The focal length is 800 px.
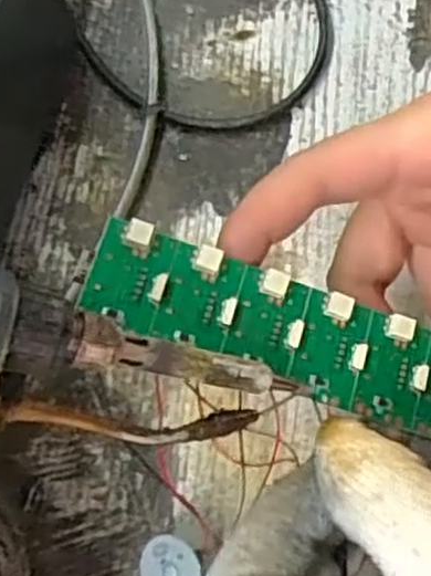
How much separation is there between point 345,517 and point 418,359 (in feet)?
0.195

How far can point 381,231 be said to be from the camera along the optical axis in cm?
24.6

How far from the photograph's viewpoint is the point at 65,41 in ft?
1.097

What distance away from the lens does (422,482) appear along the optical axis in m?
0.185

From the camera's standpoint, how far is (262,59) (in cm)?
33.0

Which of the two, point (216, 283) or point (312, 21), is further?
point (312, 21)

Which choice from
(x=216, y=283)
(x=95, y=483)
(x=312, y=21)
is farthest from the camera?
(x=312, y=21)

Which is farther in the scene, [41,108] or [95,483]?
[41,108]

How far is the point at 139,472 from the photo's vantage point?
29.3 cm

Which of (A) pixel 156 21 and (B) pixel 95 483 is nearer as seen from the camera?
(B) pixel 95 483

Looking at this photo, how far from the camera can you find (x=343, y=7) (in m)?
0.331

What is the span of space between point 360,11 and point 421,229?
0.127 meters

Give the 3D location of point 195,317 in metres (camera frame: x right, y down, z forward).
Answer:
(-0.005, 0.008, 0.220)

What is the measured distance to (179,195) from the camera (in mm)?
319

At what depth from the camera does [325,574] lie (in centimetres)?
21.9

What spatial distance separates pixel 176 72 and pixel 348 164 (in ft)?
0.437

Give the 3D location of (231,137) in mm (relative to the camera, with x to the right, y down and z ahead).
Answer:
(7, -61, 322)

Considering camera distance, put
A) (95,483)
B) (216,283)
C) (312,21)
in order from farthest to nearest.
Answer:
(312,21) → (95,483) → (216,283)

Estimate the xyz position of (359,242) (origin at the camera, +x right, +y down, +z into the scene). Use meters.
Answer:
(0.046, -0.015, 0.249)

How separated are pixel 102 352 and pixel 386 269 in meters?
0.100

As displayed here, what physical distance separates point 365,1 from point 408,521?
0.759 ft

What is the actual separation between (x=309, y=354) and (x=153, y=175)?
5.05 inches

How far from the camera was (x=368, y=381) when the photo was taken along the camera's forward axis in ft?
0.744
